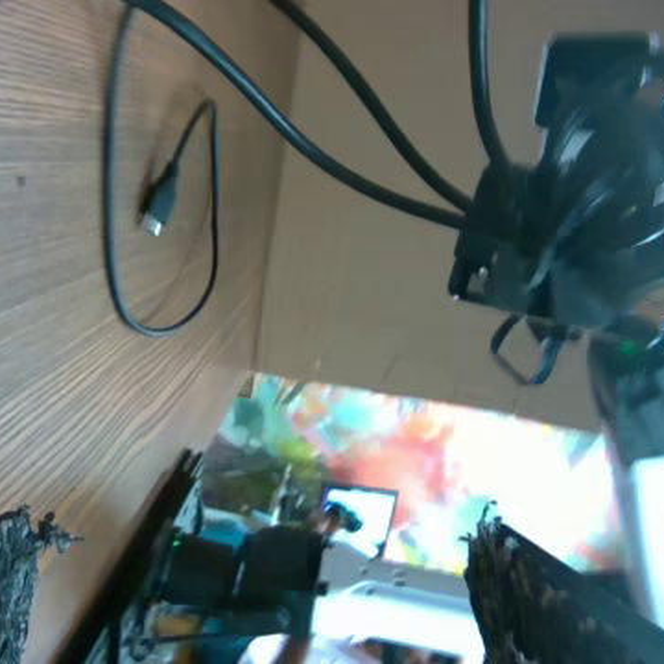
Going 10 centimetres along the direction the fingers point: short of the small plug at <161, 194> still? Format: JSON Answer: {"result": true}
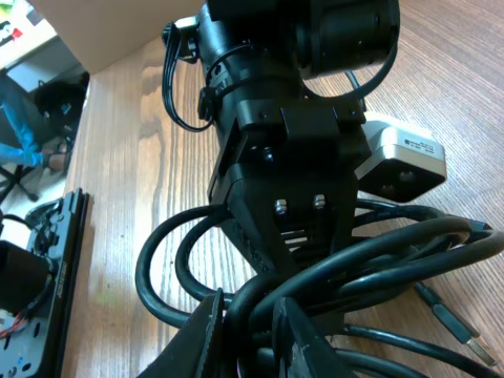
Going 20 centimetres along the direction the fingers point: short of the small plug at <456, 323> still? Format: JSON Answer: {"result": false}
